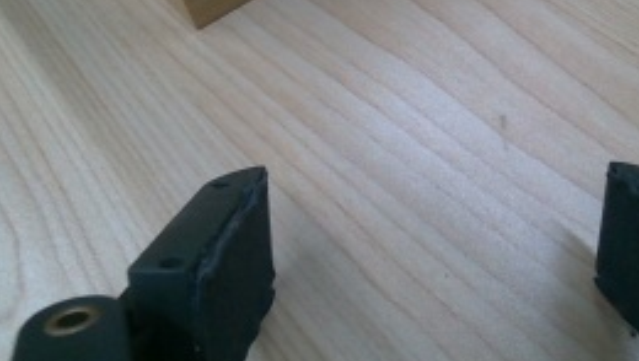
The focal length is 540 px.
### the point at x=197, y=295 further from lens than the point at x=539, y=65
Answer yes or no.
no

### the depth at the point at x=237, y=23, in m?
0.144 m

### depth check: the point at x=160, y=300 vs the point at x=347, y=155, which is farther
the point at x=347, y=155

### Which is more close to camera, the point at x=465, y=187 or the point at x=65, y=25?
the point at x=465, y=187

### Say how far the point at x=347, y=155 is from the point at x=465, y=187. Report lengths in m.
0.027 m

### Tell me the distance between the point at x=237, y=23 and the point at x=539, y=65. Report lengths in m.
0.079 m

